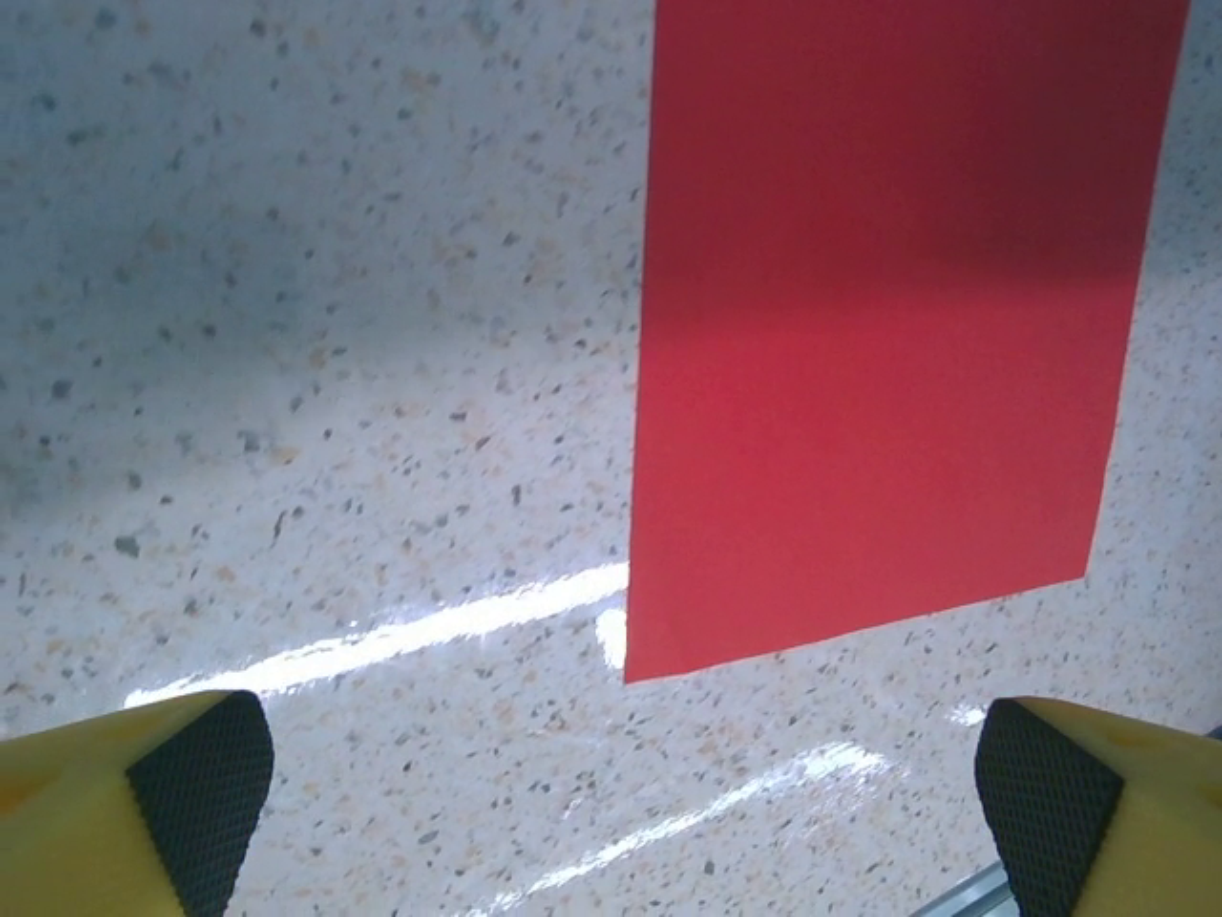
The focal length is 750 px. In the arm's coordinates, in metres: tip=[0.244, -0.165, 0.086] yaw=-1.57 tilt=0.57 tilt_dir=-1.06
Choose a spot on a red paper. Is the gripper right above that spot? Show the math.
Red paper: at (902, 190)
Going straight down, the gripper lands at: (447, 554)
Gap right in the picture ≈ 0.126 m
Gap up in the picture ≈ 0.082 m
Picture right, in the arm's axes = (cos(yaw), sin(yaw)) = (cos(-1.57), sin(-1.57)) = (0.001, -1.000)
Picture up, in the arm's axes = (-sin(yaw), cos(yaw)) = (1.000, 0.001)
Move = gap right × picture right + gap up × picture up = 0.126 × (0.001, -1.000) + 0.082 × (1.000, 0.001) = (0.082, -0.126) m
Goal = tip + move = (0.244, -0.165) + (0.082, -0.126) = (0.326, -0.291) m
Length of the move = √(0.082² + (-0.126)²) = 0.150 m
Lined up (within 0.02 m)? 0.150 ≥ 0.02, so no
